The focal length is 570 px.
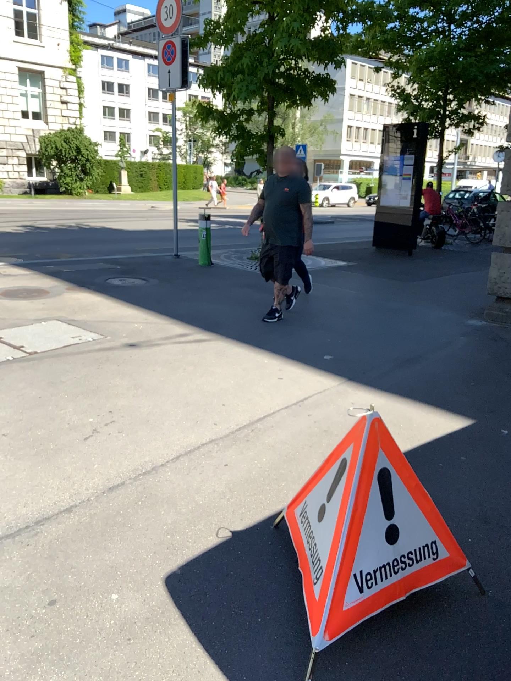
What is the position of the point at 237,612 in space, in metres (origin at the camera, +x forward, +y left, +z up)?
(1.89, 0.07, -0.91)

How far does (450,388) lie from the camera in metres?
4.05

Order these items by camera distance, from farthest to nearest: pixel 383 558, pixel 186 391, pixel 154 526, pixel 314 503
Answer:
pixel 186 391 > pixel 154 526 > pixel 314 503 > pixel 383 558

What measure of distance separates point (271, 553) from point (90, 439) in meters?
1.26

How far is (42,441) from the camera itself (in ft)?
9.63

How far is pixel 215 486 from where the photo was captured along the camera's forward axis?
2607 mm

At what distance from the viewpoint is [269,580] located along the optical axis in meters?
2.03

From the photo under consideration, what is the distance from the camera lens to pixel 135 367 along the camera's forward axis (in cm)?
409

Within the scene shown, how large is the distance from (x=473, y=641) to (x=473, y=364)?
308cm

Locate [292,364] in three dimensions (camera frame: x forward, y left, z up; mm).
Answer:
(4355, -276, -198)

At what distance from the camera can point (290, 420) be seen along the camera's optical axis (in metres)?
3.36

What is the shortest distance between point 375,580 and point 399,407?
2.01m

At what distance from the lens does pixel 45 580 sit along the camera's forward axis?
6.50 feet

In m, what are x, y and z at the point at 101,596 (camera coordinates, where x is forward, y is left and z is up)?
(1.92, 0.52, -0.87)

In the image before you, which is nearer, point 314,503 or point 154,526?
point 314,503

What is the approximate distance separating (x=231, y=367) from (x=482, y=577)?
2.40 m

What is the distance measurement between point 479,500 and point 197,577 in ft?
4.53

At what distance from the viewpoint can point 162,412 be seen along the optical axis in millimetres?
3348

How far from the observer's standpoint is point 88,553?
2119 mm

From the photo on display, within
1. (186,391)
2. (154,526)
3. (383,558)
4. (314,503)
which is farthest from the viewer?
(186,391)

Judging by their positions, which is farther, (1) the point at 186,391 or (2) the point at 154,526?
(1) the point at 186,391

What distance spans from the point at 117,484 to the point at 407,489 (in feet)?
4.42
